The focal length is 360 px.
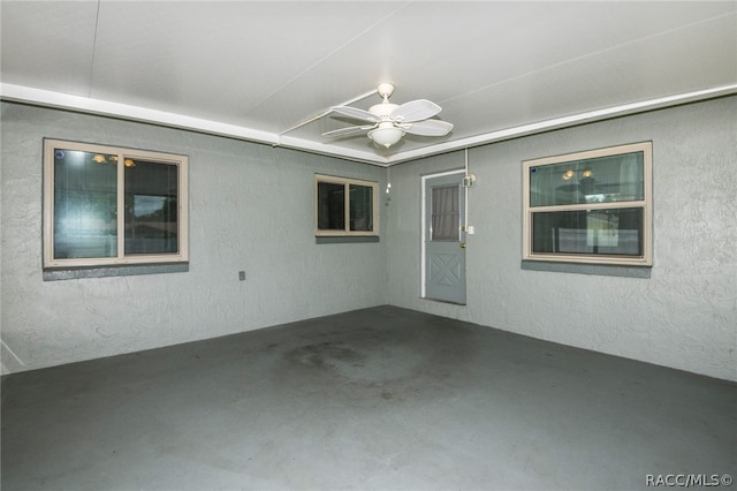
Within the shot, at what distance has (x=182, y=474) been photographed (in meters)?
1.94

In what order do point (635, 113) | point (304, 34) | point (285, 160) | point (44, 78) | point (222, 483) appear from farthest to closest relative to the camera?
point (285, 160), point (635, 113), point (44, 78), point (304, 34), point (222, 483)

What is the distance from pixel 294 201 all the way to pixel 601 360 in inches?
168

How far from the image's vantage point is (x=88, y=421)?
249 cm

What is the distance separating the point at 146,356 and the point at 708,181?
230 inches

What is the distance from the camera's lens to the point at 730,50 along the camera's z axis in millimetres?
2568

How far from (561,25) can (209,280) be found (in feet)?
14.1

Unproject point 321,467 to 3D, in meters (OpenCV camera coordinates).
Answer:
(-0.26, 1.26, 2.01)

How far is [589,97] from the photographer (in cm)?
347

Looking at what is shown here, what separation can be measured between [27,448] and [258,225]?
3135 millimetres

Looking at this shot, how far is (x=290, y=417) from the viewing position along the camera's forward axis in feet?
8.34

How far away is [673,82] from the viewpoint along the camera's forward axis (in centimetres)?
311

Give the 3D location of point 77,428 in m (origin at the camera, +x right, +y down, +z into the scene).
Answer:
(-1.97, 1.23, 2.40)

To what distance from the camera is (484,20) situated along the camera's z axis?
7.41 feet

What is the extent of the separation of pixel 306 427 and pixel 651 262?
3691 mm

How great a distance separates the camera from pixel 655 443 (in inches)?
88.0

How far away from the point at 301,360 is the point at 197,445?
1552 millimetres

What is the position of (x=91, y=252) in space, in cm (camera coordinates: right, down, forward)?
(-291, 8, 373)

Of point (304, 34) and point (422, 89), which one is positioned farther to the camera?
point (422, 89)

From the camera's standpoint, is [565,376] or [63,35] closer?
[63,35]

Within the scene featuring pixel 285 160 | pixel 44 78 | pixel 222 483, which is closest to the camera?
pixel 222 483

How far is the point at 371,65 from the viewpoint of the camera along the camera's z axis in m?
2.82

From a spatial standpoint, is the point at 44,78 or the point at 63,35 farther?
the point at 44,78
